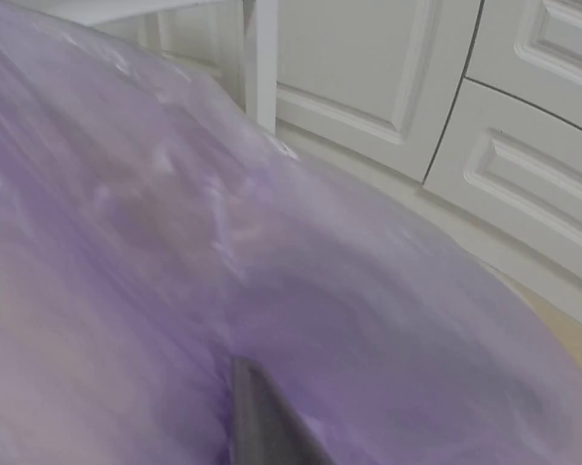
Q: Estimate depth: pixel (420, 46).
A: 362 millimeters
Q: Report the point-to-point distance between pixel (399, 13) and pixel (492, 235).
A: 346 millimeters
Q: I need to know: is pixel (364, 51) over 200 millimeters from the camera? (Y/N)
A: Y
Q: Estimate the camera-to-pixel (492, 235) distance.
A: 463 millimeters
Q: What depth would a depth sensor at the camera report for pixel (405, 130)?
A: 452 millimeters
